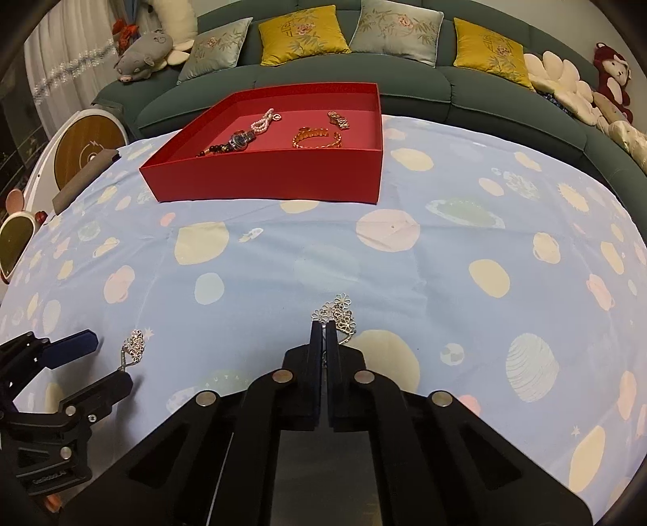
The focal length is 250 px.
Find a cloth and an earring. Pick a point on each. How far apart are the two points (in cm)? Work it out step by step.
Cloth: at (282, 259), depth ≈ 17.0 cm
Earring: at (338, 312), depth ≈ 14.3 cm
Offset across the image ≈ 4.8 cm
Depth offset = 17.0 - 14.3 = 2.7 cm
Straight-line distance = √(offset across the image² + depth offset²) = √(4.8² + 2.7²) = 5.5 cm
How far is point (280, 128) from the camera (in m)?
0.310
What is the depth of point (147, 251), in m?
0.188
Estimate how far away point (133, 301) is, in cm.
15.6
